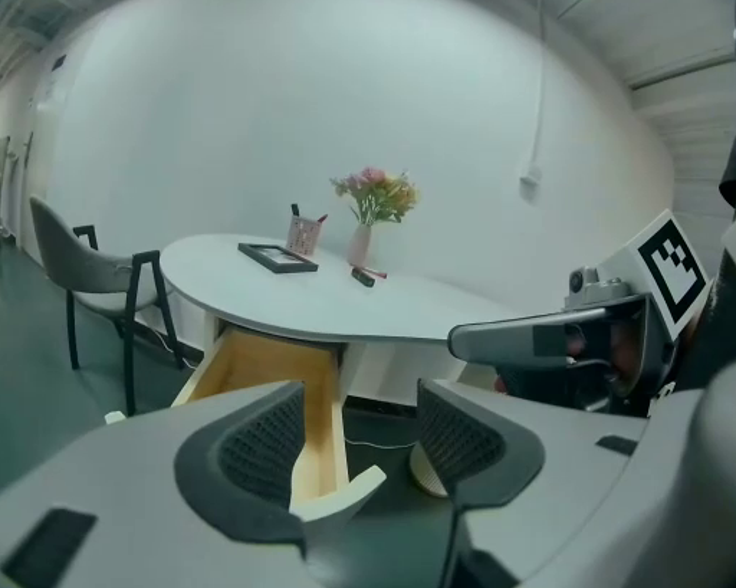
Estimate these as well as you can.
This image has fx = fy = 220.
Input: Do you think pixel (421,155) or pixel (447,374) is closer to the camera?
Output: Pixel (421,155) is the nearer one.
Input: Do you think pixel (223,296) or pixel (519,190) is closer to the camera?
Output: Pixel (223,296) is the nearer one.
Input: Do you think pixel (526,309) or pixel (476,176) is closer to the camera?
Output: Pixel (476,176) is the nearer one.
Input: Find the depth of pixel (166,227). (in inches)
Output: Depth: 30.0 inches.
